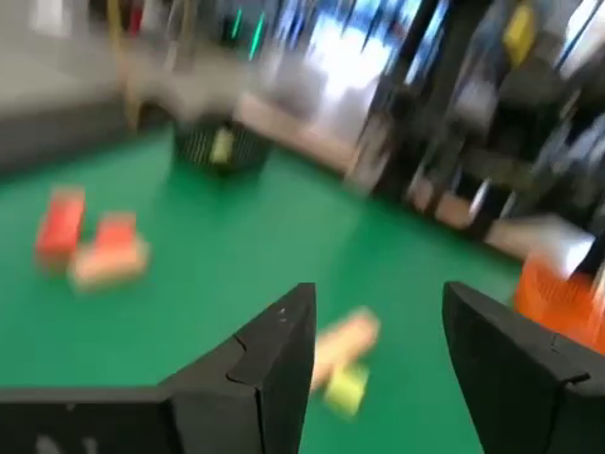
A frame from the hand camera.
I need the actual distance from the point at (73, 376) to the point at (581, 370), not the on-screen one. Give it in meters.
0.336 meters
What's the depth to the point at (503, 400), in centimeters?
7.0 centimeters
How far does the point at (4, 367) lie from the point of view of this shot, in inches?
11.8 inches
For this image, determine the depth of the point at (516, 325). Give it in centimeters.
7.2 centimeters
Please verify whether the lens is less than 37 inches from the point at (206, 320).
Yes
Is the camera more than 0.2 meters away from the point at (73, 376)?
Yes
